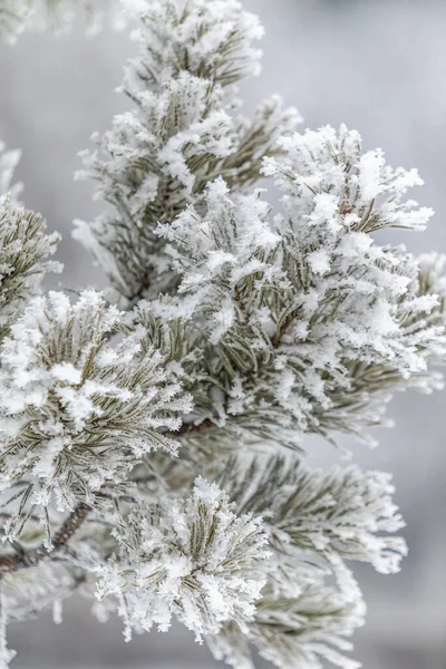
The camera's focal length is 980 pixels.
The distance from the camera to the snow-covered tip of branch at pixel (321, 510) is 0.479m.
